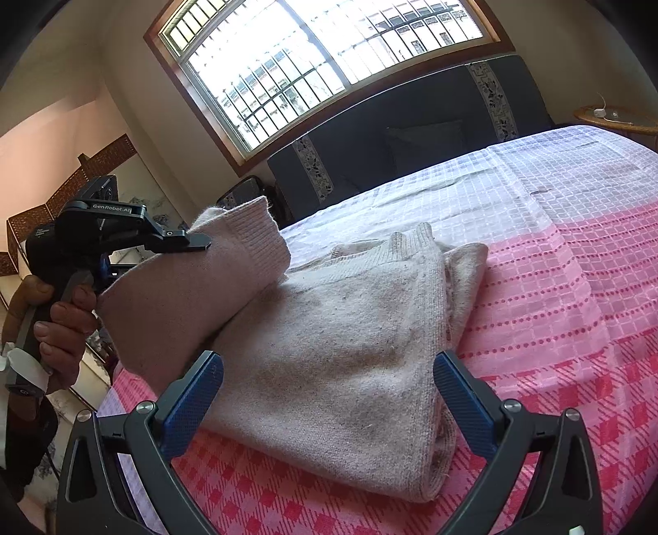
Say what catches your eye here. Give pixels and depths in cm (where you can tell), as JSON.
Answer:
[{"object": "pale pink knit sweater", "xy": [337, 362], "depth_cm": 16.8}, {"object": "pink-and-white checked bedspread", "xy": [575, 288]}]

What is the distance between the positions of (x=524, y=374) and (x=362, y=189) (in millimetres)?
1249

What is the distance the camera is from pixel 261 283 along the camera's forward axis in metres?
0.271

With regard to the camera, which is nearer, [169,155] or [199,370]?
[199,370]

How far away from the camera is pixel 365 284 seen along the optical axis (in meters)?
0.217

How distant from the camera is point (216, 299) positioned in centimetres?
23.2

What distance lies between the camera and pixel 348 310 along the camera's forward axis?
0.663 ft

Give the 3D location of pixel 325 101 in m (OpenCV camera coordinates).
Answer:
(-0.015, -1.115, 1.299)

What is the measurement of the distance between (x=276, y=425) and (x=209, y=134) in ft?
6.538

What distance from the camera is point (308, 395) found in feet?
0.532

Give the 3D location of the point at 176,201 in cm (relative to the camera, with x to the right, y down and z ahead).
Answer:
(-133.9, -69.9, 188.1)

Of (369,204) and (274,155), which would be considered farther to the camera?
(274,155)

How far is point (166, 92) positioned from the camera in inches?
51.42

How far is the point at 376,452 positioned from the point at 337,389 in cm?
5.3

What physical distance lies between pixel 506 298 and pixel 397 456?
13.1cm

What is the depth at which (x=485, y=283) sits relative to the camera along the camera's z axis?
0.571ft

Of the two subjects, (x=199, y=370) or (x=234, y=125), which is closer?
(x=199, y=370)

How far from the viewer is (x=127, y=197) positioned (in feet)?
5.130
